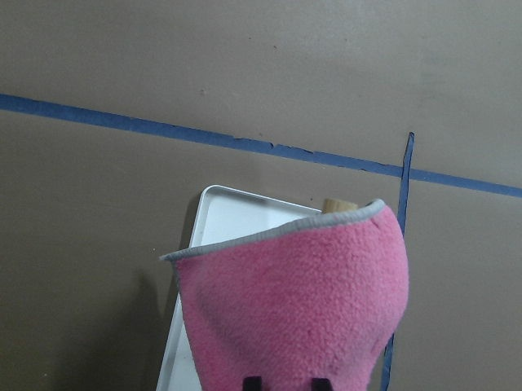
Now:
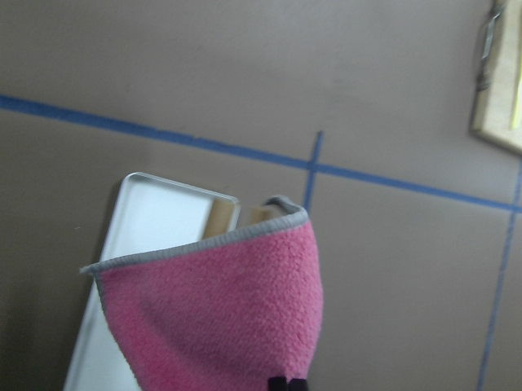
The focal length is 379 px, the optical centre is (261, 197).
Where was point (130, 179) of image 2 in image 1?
[208, 193]
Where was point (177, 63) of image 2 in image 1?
[253, 65]
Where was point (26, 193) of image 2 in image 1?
[99, 212]
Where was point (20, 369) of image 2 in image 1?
out of view
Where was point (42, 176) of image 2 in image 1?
[115, 193]
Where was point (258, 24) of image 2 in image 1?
[337, 17]
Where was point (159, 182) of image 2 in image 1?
[238, 196]
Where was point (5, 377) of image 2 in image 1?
out of view
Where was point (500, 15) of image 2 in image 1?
out of view
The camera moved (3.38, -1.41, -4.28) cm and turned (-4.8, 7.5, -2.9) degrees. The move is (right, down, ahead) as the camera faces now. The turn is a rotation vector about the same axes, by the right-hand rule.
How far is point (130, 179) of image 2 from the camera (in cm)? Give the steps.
Same point in image 1: (208, 193)
Lens distortion: small
With the camera's turn undone = (208, 193) rotated by (4.8, -7.5, 2.9) degrees = (157, 157)
Disparity in x = 157 - 130 = 27 px
Pixels from centre = 157 - 261 = -104 px
Depth = (focal length * move right - pixels from centre * move ahead) / disparity = (379 * 3.38 - (-104) * (-4.28)) / 27 = (1281.02 - 445.12) / 27 = 835.9 / 27 = 31.0 cm
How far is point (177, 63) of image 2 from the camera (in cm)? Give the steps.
Same point in image 1: (253, 65)
Lens distortion: small
With the camera's turn undone = (253, 65) rotated by (4.8, -7.5, 2.9) degrees = (210, 25)
Disparity in y = 25 - 63 = -38 px
Pixels from centre = 25 - 197 = -172 px
Depth = (focal length * move down - pixels from centre * move ahead) / disparity = (379 * (-1.41) - (-172) * (-4.28)) / (-38) = (-534.39 - 736.16) / (-38) = -1270.55 / (-38) = 33.4 cm
